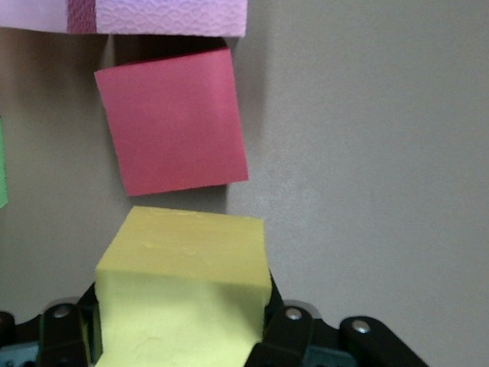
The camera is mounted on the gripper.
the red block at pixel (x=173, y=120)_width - 59 mm
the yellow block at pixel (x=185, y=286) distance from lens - 120 mm
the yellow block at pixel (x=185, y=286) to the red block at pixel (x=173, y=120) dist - 74 mm
